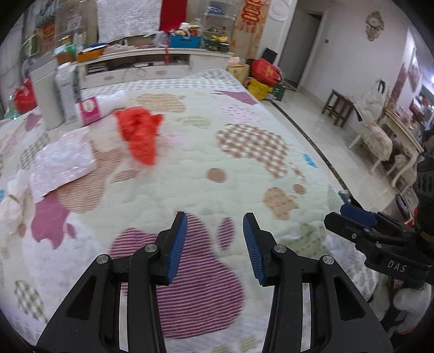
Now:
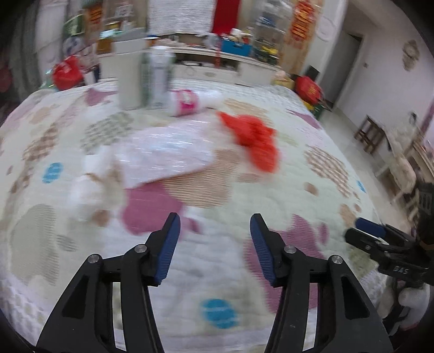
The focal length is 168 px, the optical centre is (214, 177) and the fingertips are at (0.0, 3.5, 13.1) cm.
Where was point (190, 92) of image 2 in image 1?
[94, 99]
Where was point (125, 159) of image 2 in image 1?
[33, 178]
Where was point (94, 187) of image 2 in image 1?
[14, 205]
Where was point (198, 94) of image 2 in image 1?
[100, 99]
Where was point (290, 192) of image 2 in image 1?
[178, 184]
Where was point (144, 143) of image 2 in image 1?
[42, 161]
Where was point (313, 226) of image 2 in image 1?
[209, 223]
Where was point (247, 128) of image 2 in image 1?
[127, 122]
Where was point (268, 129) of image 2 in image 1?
[152, 117]
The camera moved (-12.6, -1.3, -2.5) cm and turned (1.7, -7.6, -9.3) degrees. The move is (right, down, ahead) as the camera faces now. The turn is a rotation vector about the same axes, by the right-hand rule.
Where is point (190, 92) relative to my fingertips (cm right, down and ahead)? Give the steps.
Match in image 1: (94, 99)
Lens distortion: too large to triangulate
Depth ≈ 28.6 cm
Right of the camera ≈ -4.5 cm
Down from the camera ≈ -16.2 cm
From the fingertips = (right, down, depth) - fingertips = (-4.5, -16.2, 28.6) - (0.0, 3.5, 13.1) = (-4.5, -19.7, 15.5) cm
Would closing now pinch that exact spot? no
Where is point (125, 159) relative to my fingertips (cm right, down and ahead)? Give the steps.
Match in image 1: (33, 178)
Lens distortion: too large to triangulate
Depth ≈ 18.9 cm
Right of the camera ≈ -11.2 cm
Down from the camera ≈ -2.3 cm
From the fingertips = (right, down, depth) - fingertips = (-11.2, -2.3, 18.9) - (0.0, 3.5, 13.1) = (-11.2, -5.8, 5.8) cm
Would closing now pinch that exact spot? no
